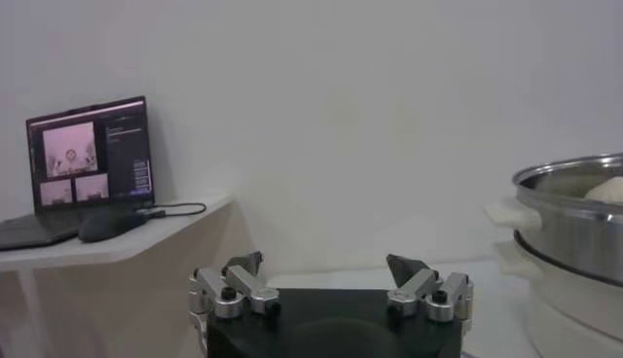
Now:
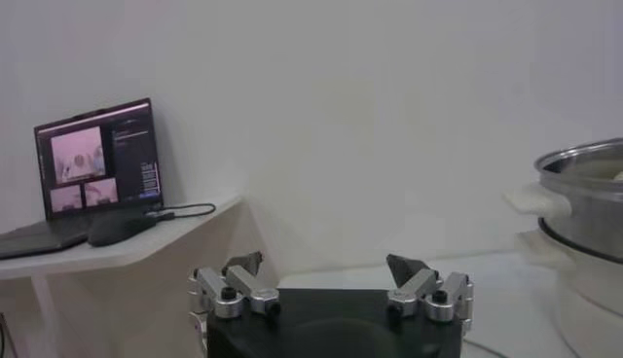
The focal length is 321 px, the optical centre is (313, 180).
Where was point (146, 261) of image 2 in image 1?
[135, 257]
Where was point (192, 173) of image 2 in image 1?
[184, 172]
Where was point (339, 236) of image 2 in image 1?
[326, 239]
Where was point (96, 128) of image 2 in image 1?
[90, 124]
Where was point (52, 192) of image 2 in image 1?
[41, 185]
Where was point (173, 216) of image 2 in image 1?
[164, 214]
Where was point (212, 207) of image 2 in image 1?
[203, 207]
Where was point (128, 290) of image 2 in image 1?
[115, 286]
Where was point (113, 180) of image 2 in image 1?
[105, 176]
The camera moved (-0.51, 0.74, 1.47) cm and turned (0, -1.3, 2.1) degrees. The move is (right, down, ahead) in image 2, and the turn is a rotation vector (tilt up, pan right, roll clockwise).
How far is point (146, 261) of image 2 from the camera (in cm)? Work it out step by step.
In image 1: (135, 257)
Lens distortion: small
Corrected for the turn = (135, 257) rotated by (0, 1.3, -2.1) degrees = (147, 262)
Parallax in x = 147 - 146 = 1 px, too small to triangulate
Estimated depth ≈ 82.4 cm
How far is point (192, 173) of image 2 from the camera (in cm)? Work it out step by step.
In image 1: (184, 172)
Lens distortion: small
Corrected for the turn = (184, 172) rotated by (0, 1.3, -2.1) degrees = (192, 177)
Parallax in y = 177 - 173 = 4 px, too small to triangulate
Estimated depth ≈ 76.7 cm
